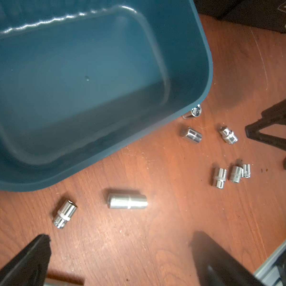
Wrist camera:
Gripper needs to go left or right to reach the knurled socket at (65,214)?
Left, I think.
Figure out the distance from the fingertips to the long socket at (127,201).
My estimate: 0.097 m.
